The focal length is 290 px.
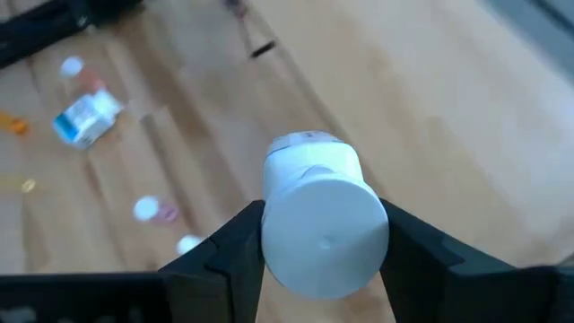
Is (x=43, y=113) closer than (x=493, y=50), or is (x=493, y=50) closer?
(x=493, y=50)

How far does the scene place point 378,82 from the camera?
10.57 inches

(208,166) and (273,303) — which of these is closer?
(273,303)

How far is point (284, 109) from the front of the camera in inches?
17.03

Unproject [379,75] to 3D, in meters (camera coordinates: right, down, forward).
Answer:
(0.081, -0.080, 0.271)

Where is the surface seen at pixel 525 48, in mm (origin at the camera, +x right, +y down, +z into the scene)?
(220, -106, 272)

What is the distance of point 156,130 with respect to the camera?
0.432 m

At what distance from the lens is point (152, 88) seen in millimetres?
455

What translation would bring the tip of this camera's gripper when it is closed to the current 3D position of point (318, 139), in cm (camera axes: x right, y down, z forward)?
(0.0, -2.7, 0.5)

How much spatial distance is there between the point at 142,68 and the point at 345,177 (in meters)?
0.491

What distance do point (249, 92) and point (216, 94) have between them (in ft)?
0.169

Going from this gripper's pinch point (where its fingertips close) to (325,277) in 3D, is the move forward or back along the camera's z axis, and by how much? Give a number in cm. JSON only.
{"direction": "back", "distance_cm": 2.4}

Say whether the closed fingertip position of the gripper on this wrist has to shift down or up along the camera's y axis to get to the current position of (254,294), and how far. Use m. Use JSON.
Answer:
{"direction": "down", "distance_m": 0.021}

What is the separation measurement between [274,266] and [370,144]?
186 mm

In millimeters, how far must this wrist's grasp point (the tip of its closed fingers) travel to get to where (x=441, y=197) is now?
165

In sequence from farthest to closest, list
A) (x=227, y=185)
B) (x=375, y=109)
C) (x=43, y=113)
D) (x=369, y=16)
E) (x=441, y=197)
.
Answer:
1. (x=43, y=113)
2. (x=227, y=185)
3. (x=369, y=16)
4. (x=375, y=109)
5. (x=441, y=197)

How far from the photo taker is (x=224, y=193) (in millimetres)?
398

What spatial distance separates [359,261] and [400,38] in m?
0.263

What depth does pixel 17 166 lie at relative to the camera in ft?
1.399

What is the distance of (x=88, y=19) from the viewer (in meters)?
0.481

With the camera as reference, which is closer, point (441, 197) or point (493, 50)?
point (441, 197)

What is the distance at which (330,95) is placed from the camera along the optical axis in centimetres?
26.6

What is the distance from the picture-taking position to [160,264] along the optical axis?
374 millimetres

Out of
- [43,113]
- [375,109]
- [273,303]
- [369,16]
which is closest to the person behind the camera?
[375,109]

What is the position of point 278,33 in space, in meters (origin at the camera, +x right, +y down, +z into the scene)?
(-0.014, -0.128, 0.290)

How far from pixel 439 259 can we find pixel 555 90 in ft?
0.961

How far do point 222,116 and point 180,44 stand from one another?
0.514ft
